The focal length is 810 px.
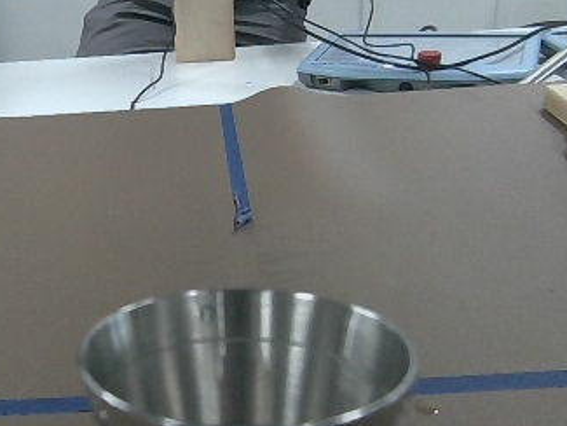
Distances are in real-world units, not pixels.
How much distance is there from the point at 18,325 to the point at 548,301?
240 millimetres

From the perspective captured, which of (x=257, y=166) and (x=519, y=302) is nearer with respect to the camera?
(x=519, y=302)

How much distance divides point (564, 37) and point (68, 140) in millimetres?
826

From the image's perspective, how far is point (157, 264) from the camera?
1.376ft

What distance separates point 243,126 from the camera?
622 mm

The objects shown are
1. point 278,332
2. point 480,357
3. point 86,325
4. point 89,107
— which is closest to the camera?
point 278,332

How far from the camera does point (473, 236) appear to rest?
1.459ft

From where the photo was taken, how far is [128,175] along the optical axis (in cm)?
53.6

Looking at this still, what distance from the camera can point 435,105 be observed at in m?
0.661

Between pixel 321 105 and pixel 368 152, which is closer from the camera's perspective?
pixel 368 152

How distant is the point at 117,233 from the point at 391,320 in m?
0.168

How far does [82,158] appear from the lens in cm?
57.1

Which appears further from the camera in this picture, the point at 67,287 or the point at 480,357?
the point at 67,287

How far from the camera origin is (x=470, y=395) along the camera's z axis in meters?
0.319

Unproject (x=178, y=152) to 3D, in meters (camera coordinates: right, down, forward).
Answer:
(-0.074, -0.043, 0.574)

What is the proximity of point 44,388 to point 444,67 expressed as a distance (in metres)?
0.810

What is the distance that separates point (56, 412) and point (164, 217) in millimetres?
183

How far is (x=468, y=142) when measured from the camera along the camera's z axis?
0.580m

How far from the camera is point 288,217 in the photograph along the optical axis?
1.541 ft

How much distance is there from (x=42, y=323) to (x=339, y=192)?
20.7 cm

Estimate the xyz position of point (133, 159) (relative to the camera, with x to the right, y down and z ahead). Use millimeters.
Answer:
(-106, -38, 565)

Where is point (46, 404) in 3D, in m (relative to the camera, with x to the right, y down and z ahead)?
(-0.093, 0.075, 0.312)

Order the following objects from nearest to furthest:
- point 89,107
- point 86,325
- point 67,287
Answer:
point 86,325, point 67,287, point 89,107
